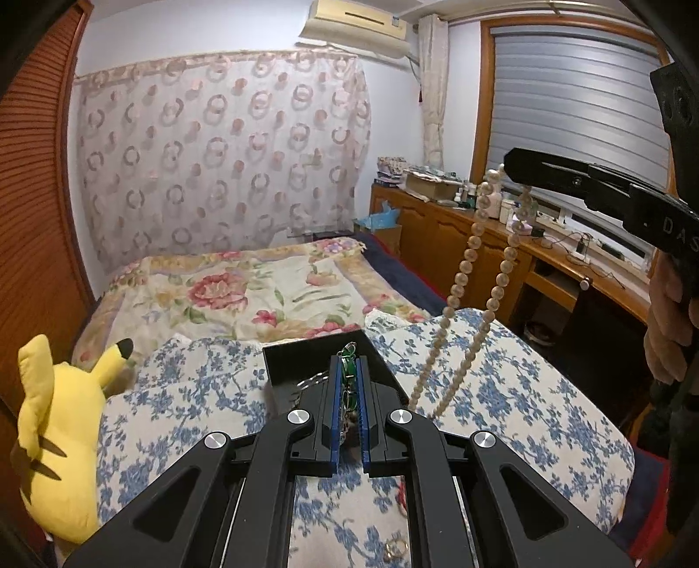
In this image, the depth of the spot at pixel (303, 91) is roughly 1.5 metres.
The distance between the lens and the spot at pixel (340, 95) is 1.7 metres.
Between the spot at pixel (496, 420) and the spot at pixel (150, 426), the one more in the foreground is the spot at pixel (150, 426).
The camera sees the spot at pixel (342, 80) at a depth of 1.6 metres.
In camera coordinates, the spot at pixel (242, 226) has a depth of 1.9 metres.
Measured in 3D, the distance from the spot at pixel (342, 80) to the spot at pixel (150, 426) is 2.3 metres.
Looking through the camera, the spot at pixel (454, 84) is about 1.6 metres away.
